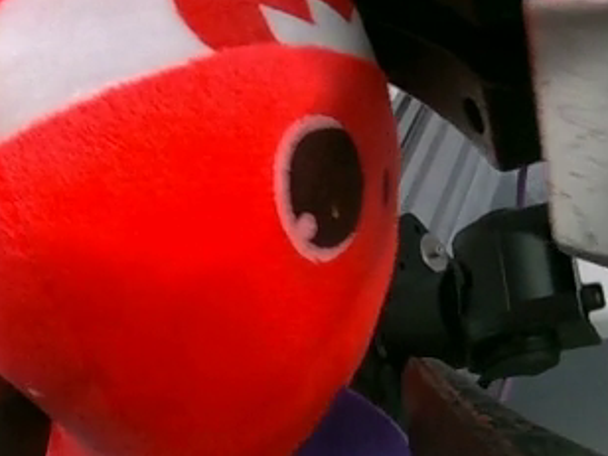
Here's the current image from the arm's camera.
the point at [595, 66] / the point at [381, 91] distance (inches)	3
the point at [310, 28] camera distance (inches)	5
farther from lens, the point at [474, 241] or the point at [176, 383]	point at [474, 241]
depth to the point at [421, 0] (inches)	6
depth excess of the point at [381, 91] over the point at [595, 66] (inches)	3
